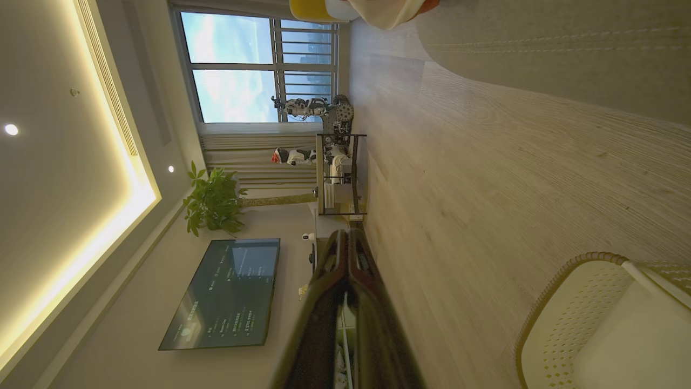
Which is at a greater distance from the camera, the wall screen seen at 227,292 or the basket seen at 583,319? Reply in plain English.

My answer is the wall screen.

Which is at a greater distance from the camera, the spot at 107,108 or the spot at 166,56? Reply in plain English.

My answer is the spot at 166,56.

Which is at a greater distance from the camera, the spot at 642,188 or the spot at 207,95? Reply in plain English.

My answer is the spot at 207,95.

Which is at a greater distance from the camera, the spot at 137,223 or the spot at 544,342? Reply in plain English.

My answer is the spot at 137,223.

Give me the range from the camera to the potted plant seen at 214,202. Reply in plain English.

Around 337 centimetres.

From the camera, how far is the spot at 174,65? Reply in plain English.

Somewhere near 334 centimetres.

